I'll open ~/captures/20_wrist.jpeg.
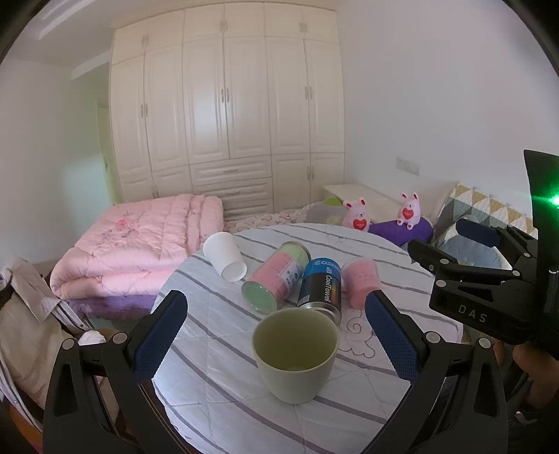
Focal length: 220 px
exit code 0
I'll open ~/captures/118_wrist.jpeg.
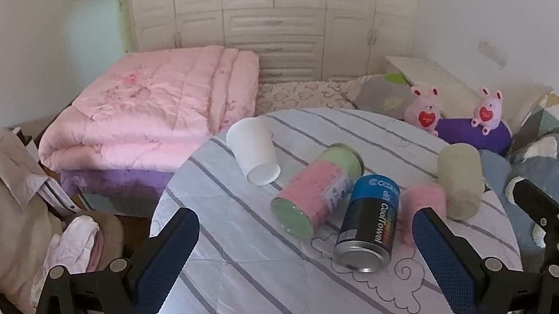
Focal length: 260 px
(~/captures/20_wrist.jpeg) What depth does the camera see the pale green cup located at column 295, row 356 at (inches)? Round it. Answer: 9
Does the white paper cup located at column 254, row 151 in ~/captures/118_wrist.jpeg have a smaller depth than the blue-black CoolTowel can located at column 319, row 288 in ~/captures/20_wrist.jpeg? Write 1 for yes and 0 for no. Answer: 0
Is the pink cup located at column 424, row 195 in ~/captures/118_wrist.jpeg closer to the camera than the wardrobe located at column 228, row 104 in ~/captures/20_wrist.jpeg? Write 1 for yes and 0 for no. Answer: 1
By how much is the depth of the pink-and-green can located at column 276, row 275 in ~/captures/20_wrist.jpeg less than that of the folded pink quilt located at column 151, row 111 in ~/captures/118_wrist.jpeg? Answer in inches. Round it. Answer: 20
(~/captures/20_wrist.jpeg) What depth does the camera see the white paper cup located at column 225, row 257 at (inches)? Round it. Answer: 15
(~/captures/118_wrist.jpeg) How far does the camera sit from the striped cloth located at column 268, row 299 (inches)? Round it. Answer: 9
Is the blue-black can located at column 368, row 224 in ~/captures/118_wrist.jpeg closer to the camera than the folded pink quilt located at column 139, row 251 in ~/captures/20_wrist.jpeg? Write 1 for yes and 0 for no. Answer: 1
